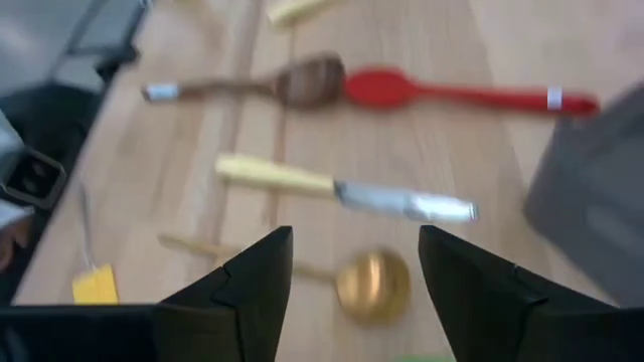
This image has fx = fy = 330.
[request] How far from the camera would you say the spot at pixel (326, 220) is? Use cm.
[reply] 25.4 centimeters
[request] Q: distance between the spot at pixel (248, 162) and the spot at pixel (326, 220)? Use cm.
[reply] 8.5 centimeters
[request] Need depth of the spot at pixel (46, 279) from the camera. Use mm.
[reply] 282 millimeters
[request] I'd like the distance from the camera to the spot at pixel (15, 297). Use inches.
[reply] 11.0 inches
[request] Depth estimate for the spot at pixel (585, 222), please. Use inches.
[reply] 6.6 inches
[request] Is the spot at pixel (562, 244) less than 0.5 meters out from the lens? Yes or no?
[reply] yes
